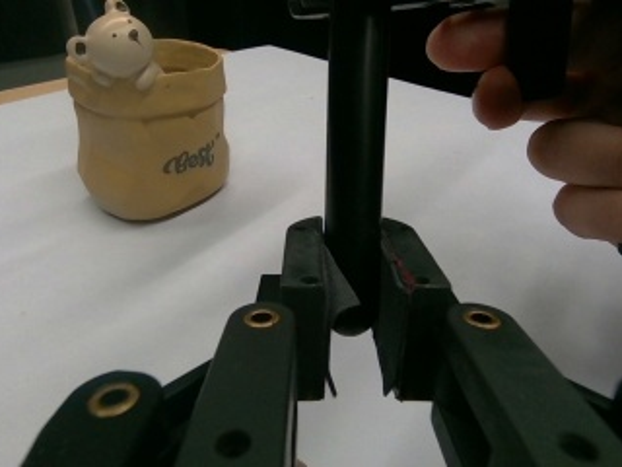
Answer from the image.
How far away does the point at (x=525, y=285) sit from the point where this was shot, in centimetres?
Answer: Looks like 21.3 centimetres.
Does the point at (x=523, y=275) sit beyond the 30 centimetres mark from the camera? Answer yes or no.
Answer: No.
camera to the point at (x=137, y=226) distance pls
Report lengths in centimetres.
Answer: Close to 22.7 centimetres.
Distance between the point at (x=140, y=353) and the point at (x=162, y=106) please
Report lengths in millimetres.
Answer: About 112 millimetres apart.
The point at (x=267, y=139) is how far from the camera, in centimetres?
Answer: It's roughly 32.8 centimetres from the lens.
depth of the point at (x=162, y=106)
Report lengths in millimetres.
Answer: Around 197 millimetres.
